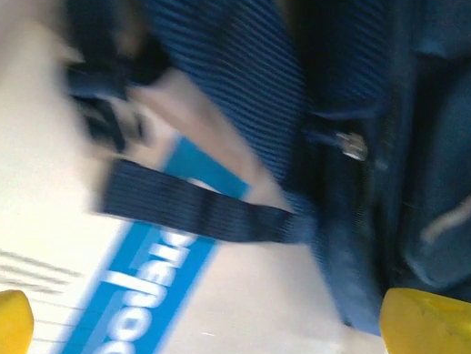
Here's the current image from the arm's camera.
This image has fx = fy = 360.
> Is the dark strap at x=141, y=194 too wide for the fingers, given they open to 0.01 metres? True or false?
True.
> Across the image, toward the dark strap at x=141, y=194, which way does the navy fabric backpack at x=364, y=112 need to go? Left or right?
left
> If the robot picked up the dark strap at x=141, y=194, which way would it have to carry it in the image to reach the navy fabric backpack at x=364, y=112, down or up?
up
